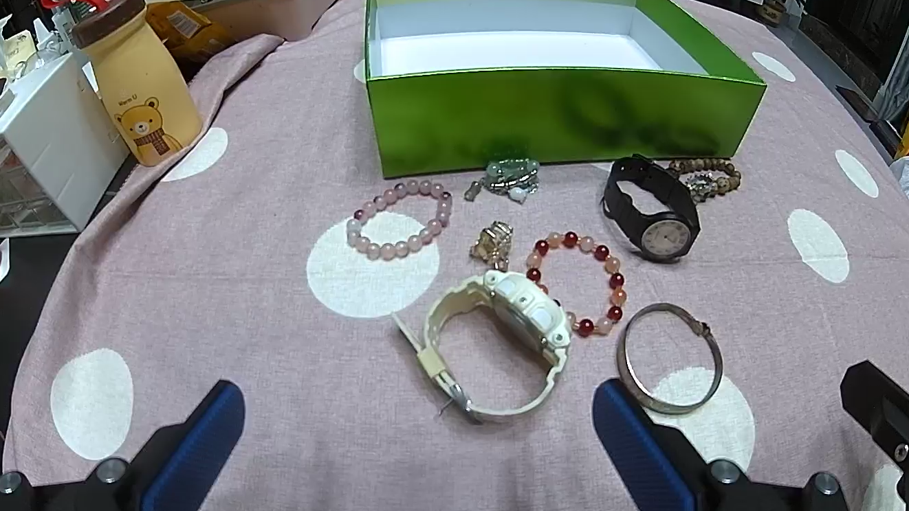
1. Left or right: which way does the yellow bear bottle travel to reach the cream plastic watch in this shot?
right
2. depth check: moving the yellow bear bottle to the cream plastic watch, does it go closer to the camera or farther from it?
closer
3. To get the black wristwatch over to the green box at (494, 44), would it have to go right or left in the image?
left
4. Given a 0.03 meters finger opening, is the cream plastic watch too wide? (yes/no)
yes
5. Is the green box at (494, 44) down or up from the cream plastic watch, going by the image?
up
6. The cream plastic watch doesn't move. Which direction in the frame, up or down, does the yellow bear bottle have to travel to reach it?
down
